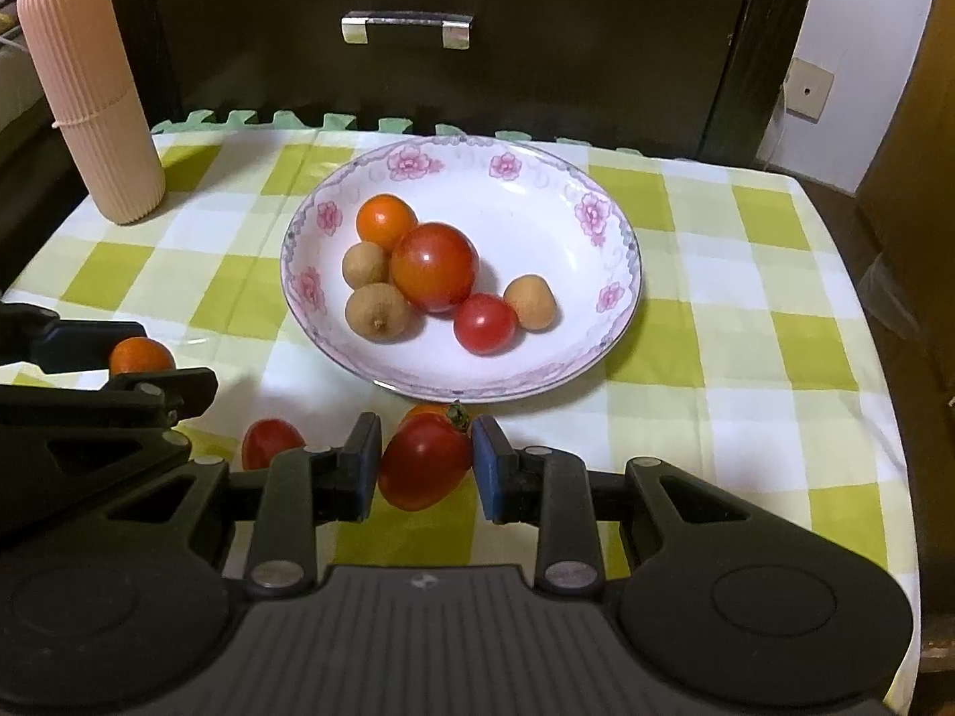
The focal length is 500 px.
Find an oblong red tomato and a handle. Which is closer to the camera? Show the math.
Oblong red tomato: pixel (423, 469), depth ≈ 13.5 cm
Handle: pixel (405, 30), depth ≈ 30.3 cm
Compare the depths: 13.5 < 30.3
Closer to the camera: oblong red tomato
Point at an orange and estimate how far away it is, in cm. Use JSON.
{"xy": [141, 358], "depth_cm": 15.6}
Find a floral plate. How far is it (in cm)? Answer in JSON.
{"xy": [519, 228], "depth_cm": 29.0}
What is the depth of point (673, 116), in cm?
31.7
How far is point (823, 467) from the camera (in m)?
0.189
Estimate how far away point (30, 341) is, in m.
0.127
